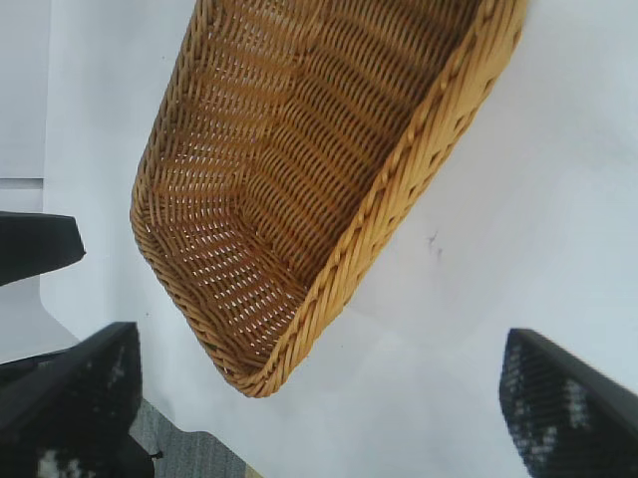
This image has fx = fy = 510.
Tell me the distance from the viewpoint to the surface at x=284, y=152. Answer in cm. 37cm
Is the surface at x=313, y=421 located more distant from the camera compared to the surface at x=388, y=44? yes
How much farther into the scene does the surface at x=63, y=77 lie than the surface at x=270, y=171? Answer in cm. 24cm
Of the two, the surface at x=585, y=323 and the surface at x=326, y=77, which is closest to the camera? the surface at x=585, y=323
Give an estimate of the distance between the surface at x=326, y=77 and the surface at x=270, y=171. Answer in cm. 8cm
Could you tell me how far apart the surface at x=313, y=421 and the surface at x=63, y=77 really are? Answer in cm. 51cm
